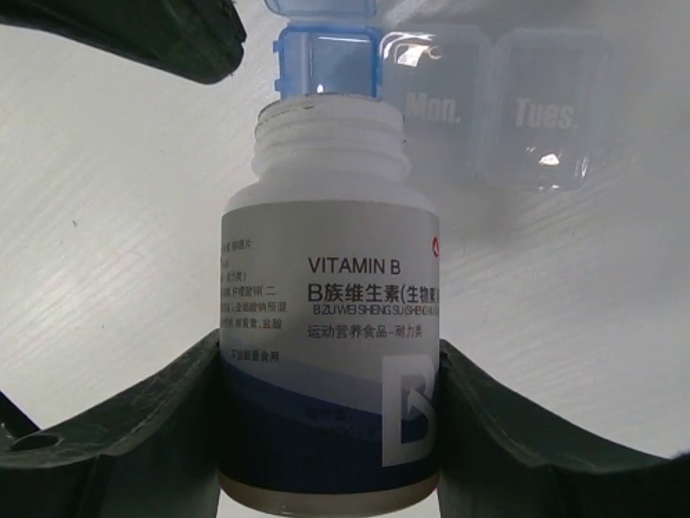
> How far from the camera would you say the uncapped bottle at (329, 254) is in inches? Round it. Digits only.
4
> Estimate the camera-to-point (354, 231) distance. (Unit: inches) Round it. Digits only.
4
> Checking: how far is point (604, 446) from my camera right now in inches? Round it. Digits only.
3
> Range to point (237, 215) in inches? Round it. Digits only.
4
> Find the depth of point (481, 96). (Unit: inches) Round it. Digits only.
6
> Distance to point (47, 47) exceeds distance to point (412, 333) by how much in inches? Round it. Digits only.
3
